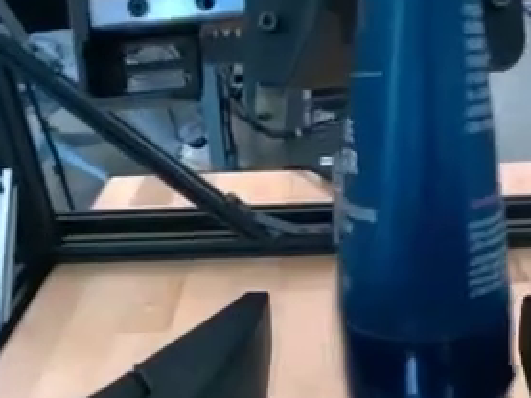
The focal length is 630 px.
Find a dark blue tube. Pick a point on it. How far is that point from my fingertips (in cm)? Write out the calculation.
Where the fingertips would meet: pixel (405, 320), depth ≈ 10.9 cm
Dark blue tube: pixel (420, 203), depth ≈ 8.5 cm
Forward = object depth − fingertip depth = 8.5 − 10.9 = -2.4 cm
Right of the fingertips ≈ 0.0 cm
Down from the fingertips ≈ -2.0 cm
Distance = √(forward² + right² + down²) = √((-2.4)² + 0.0² + (-2.0)²) = 3.1 cm
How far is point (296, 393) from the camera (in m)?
0.477
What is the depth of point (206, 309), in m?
0.566
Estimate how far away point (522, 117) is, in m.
3.041
